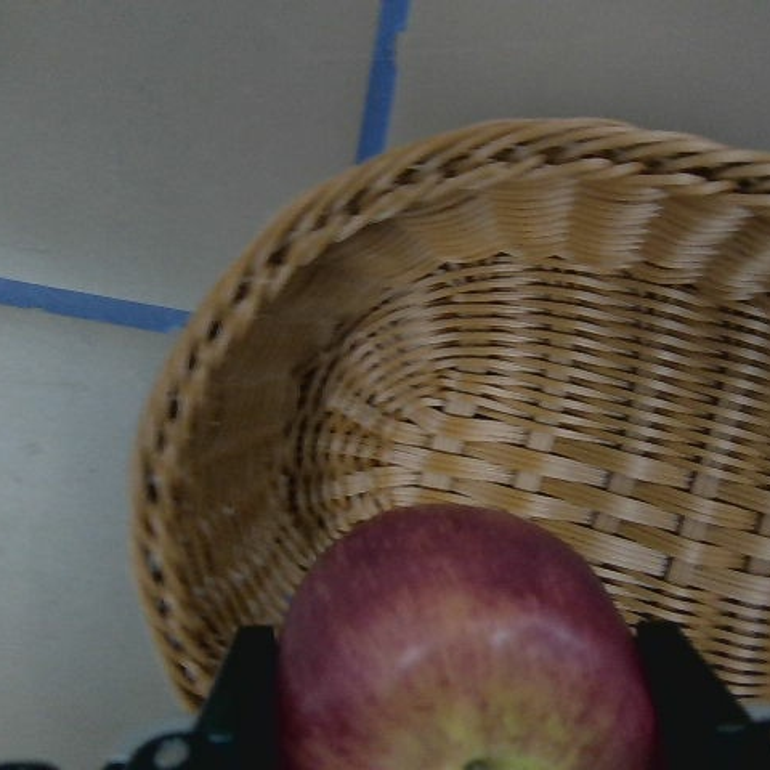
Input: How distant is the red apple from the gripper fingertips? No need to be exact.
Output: About 5 cm
